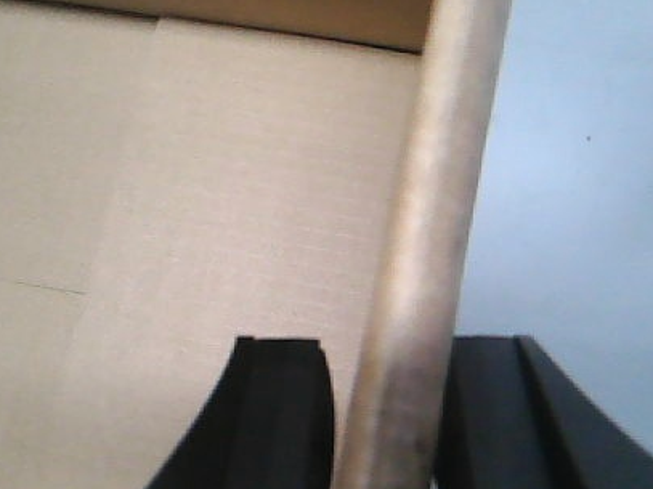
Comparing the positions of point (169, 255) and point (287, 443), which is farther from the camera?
point (169, 255)

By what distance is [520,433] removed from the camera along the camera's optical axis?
0.090 m

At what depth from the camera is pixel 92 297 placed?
1.053 ft

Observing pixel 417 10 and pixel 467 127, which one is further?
pixel 417 10

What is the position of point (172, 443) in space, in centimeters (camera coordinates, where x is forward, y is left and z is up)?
(30.8, 5.7, -7.3)

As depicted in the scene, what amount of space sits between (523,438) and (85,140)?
0.281m

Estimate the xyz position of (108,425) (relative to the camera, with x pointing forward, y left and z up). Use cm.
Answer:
(31.2, 8.1, -6.7)

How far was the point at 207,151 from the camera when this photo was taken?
323 millimetres

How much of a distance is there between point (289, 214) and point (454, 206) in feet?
0.689

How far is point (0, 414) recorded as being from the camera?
313 mm

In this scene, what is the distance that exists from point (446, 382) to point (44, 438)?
0.242 metres

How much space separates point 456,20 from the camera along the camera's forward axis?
4.54 inches

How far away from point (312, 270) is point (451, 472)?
220 mm

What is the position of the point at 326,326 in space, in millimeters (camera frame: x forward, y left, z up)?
(300, 0, -30)

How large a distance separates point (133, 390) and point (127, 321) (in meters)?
0.027

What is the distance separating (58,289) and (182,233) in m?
0.053

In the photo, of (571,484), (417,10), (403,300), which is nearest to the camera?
(571,484)

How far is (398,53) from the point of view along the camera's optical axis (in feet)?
1.059

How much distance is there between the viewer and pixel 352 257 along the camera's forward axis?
0.313m

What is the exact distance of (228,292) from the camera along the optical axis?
0.310 m

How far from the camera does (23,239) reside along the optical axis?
332 mm

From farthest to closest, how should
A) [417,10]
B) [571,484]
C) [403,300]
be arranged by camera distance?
[417,10] → [403,300] → [571,484]
